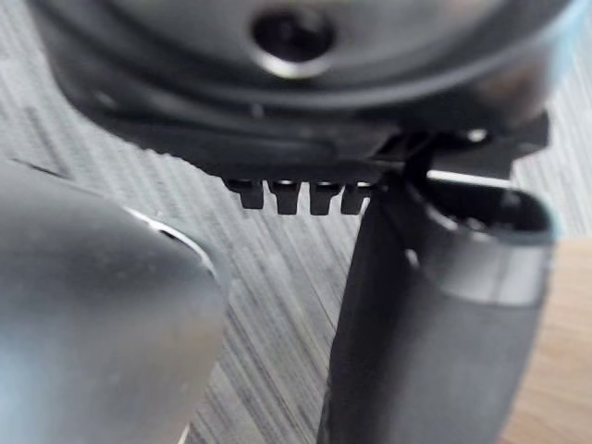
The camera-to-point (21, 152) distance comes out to 44.0 cm.
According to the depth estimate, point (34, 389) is 7.6 cm from the camera.
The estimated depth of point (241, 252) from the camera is 60.7 cm.
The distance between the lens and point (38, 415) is 7.6 cm.
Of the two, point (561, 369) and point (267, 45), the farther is point (561, 369).
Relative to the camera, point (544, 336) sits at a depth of 45.9 cm.
